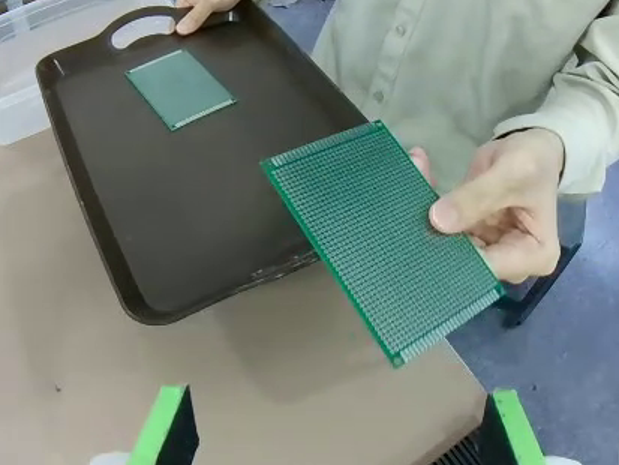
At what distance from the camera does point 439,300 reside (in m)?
0.280

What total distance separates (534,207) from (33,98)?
1.987ft

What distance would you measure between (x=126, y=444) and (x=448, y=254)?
39.8 centimetres

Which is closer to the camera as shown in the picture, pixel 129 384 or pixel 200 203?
pixel 200 203

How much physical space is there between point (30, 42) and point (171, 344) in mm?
539

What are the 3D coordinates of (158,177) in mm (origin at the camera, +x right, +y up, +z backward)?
(-143, 52, -493)

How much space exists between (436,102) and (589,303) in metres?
1.466

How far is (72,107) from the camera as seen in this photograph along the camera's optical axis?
535 mm

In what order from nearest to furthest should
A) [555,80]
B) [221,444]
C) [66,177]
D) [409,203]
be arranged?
[409,203] < [555,80] < [221,444] < [66,177]

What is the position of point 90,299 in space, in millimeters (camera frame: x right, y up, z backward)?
(-253, -75, -582)

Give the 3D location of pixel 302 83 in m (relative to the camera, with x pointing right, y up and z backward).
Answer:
(-0.009, 0.171, -0.598)

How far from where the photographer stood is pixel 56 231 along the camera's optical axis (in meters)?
0.621

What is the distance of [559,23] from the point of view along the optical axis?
1.457ft

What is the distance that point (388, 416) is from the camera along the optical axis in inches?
21.90

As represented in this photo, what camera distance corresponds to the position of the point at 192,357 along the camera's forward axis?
563 mm

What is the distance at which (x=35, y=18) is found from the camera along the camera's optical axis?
2.328ft

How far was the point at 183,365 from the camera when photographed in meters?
0.558

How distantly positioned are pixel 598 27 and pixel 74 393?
648mm

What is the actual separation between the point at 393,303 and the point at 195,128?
338mm

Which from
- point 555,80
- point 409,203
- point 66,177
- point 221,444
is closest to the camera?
point 409,203

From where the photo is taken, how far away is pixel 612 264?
1.814m

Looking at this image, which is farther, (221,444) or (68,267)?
(68,267)

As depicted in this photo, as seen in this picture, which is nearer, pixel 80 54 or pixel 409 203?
pixel 409 203
